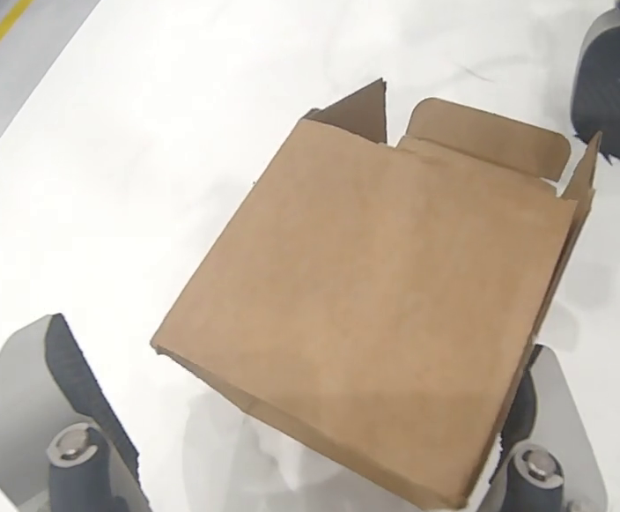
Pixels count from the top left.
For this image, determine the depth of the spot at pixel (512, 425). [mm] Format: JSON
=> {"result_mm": 96}
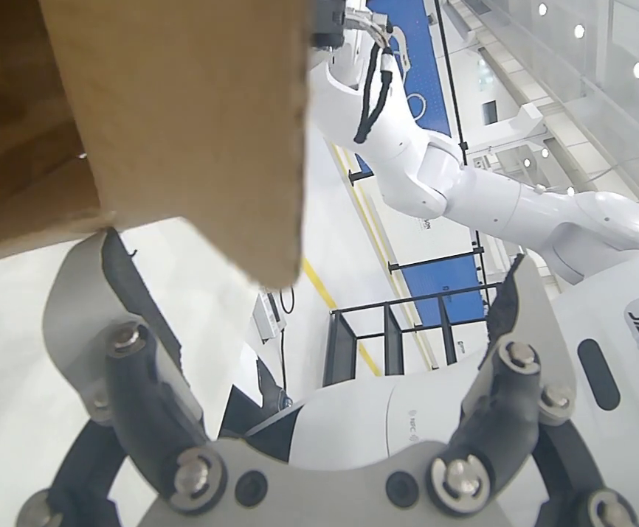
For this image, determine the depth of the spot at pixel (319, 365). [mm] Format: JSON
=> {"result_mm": 2085}
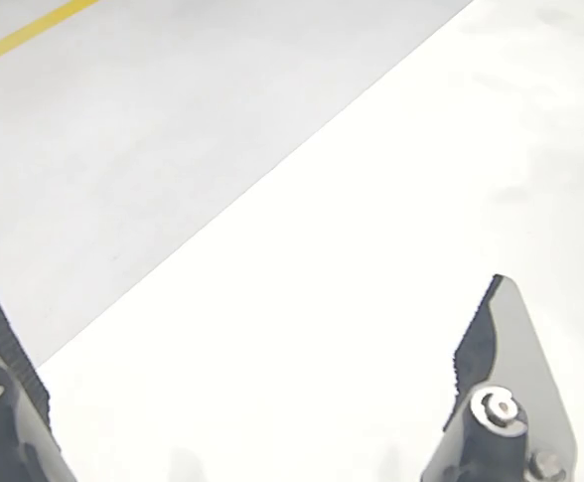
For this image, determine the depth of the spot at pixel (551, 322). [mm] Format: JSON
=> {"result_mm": 339}
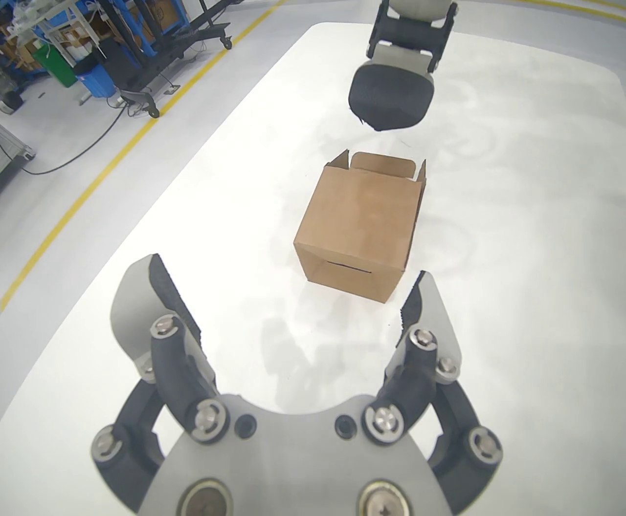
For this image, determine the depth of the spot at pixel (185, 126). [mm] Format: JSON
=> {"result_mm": 1545}
